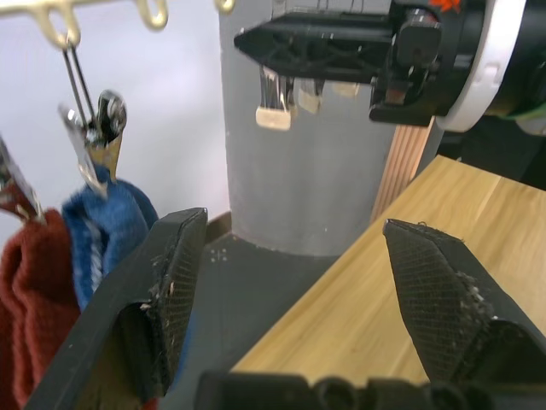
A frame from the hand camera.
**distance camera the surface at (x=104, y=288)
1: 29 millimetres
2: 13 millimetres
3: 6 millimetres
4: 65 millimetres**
4

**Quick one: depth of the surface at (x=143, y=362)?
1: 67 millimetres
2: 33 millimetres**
1

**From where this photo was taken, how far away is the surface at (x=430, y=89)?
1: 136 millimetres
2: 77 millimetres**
1

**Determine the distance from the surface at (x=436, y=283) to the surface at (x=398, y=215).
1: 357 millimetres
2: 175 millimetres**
1

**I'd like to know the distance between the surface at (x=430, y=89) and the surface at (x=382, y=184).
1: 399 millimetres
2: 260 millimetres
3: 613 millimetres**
1

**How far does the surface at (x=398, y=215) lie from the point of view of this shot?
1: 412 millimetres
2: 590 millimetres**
1

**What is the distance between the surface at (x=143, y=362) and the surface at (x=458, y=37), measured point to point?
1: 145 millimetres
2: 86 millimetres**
1

